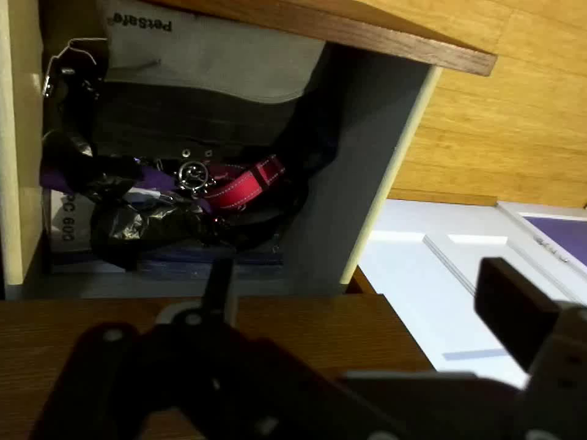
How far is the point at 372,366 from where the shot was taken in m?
0.358

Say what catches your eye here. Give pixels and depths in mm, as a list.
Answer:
- red collar [247, 183]: 452 mm
- open drawer [16, 141]: 278 mm

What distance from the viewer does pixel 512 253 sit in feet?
5.472

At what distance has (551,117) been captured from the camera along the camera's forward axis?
1.762 metres

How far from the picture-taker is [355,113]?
43.2 cm

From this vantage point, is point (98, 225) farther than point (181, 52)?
Yes

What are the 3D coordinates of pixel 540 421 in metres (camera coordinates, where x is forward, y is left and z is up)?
(0.074, -0.039, -0.032)

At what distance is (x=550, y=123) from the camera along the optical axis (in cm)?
178.2

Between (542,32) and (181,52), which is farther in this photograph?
(542,32)

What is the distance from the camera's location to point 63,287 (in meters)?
0.419

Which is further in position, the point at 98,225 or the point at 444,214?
the point at 444,214

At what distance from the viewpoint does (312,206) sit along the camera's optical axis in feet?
1.657

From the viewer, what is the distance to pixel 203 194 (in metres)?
0.469

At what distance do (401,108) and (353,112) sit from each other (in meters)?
0.070

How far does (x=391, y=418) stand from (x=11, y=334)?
0.972 ft

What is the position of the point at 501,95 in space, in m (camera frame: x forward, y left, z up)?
(1.631, -0.732, 0.441)

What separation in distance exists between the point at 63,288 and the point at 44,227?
2.56 inches

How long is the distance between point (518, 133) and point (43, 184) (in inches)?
69.67
